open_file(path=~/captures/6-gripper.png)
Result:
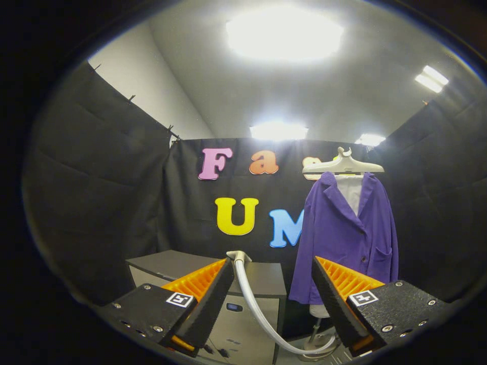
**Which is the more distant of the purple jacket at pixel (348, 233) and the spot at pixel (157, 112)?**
spot at pixel (157, 112)

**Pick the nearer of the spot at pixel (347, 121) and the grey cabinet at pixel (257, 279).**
grey cabinet at pixel (257, 279)

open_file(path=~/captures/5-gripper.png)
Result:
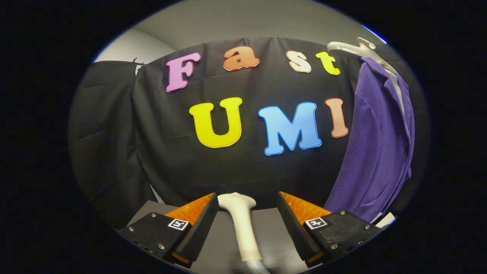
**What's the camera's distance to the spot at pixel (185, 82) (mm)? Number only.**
598

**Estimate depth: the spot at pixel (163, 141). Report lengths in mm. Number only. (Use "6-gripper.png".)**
1259

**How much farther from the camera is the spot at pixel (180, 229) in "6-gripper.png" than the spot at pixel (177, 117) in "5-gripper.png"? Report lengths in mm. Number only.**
466

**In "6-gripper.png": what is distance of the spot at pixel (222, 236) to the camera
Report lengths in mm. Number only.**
1077

